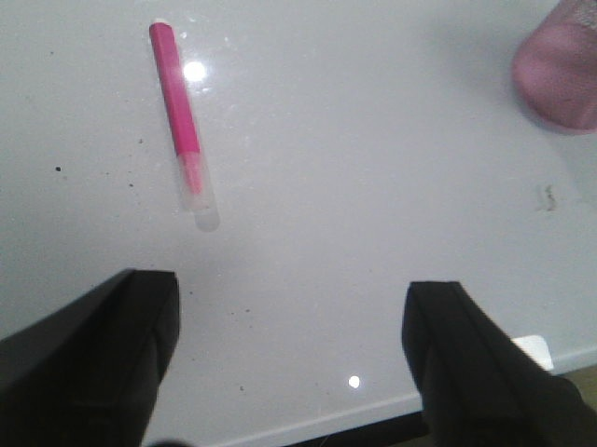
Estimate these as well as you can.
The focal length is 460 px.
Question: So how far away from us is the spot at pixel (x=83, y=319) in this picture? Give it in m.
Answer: The camera sees the spot at pixel (x=83, y=319) at a depth of 0.086 metres.

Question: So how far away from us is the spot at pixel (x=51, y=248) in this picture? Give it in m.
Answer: The camera sees the spot at pixel (x=51, y=248) at a depth of 0.283 metres.

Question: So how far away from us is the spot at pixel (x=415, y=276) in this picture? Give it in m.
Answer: The camera sees the spot at pixel (x=415, y=276) at a depth of 0.282 metres.

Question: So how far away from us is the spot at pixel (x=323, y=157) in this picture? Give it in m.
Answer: The camera sees the spot at pixel (x=323, y=157) at a depth of 0.298 metres.

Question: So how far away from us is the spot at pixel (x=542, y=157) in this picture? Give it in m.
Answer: The camera sees the spot at pixel (x=542, y=157) at a depth of 0.301 metres.

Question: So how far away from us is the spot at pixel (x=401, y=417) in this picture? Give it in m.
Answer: The camera sees the spot at pixel (x=401, y=417) at a depth of 0.264 metres.

